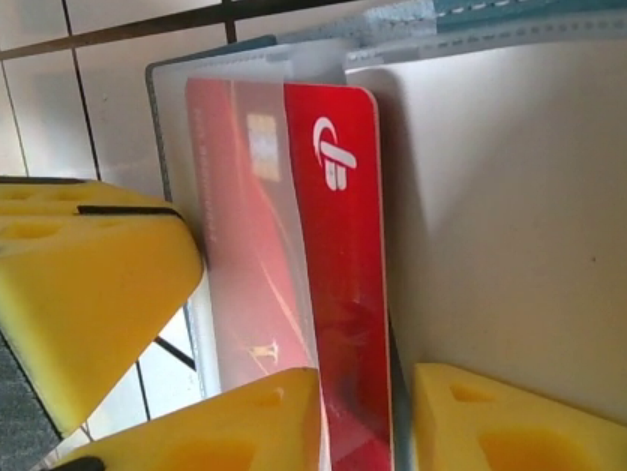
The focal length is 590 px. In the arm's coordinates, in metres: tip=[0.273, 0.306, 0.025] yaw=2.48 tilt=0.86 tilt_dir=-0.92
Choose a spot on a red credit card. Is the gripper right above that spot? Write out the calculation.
Red credit card: pixel (287, 155)
Where the gripper would land: (368, 396)
Gap right in the picture ≈ -0.018 m
Gap up in the picture ≈ 0.035 m
Picture right, in the arm's axes = (cos(yaw), sin(yaw)) = (cos(2.48), sin(2.48)) = (-0.789, 0.614)
Picture up, in the arm's axes = (-sin(yaw), cos(yaw)) = (-0.614, -0.789)
Move = gap right * picture right + gap up * picture up = -0.018 * (-0.789, 0.614) + 0.035 * (-0.614, -0.789) = (-0.007, -0.039) m
Goal = tip + move = (0.273, 0.306) + (-0.007, -0.039) = (0.266, 0.267) m
Length of the move = sqrt((-0.007)^2 + (-0.039)^2) = 0.040 m
Lined up (within 0.02 m)? 0.040 >= 0.02, so no
